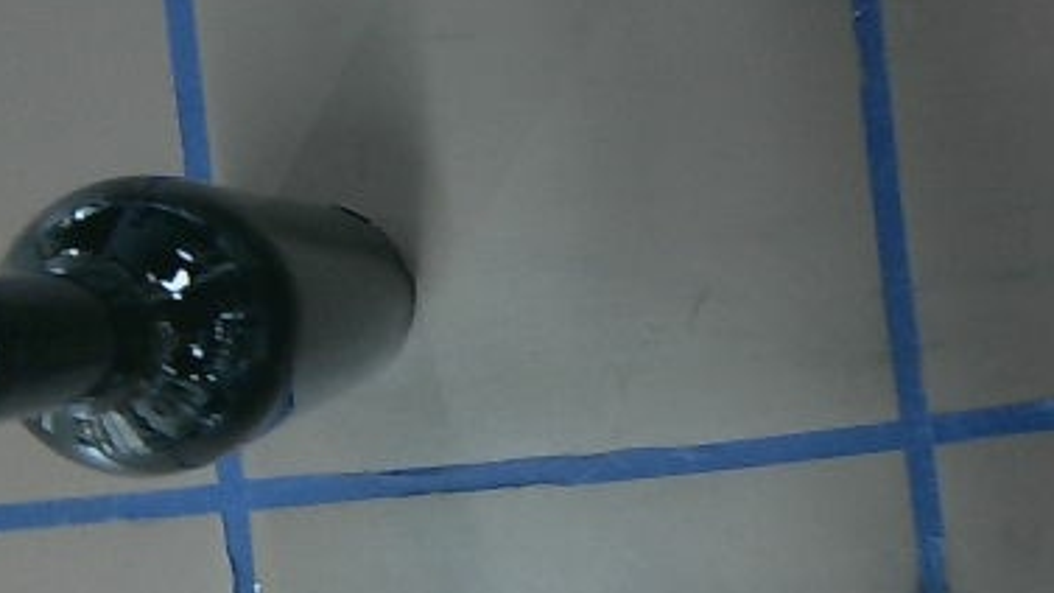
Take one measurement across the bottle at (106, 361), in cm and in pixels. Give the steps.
Actual size ~ 6.7 cm
Opposite edges: (94, 465), (129, 177)
Size in the image = sqrt((129 - 94)**2 + (465 - 177)**2) = 290 px
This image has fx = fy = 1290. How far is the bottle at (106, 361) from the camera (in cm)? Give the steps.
Distance from the camera = focal length * actual size / size in the image = 1290 * 6.7 / 290 = 29.8 cm
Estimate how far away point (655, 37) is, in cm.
45.1
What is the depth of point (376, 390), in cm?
45.7
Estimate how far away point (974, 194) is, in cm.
44.6
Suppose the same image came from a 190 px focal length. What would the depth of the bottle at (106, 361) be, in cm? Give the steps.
Distance from the camera = focal length * actual size / size in the image = 190 * 6.7 / 290 = 4.4 cm
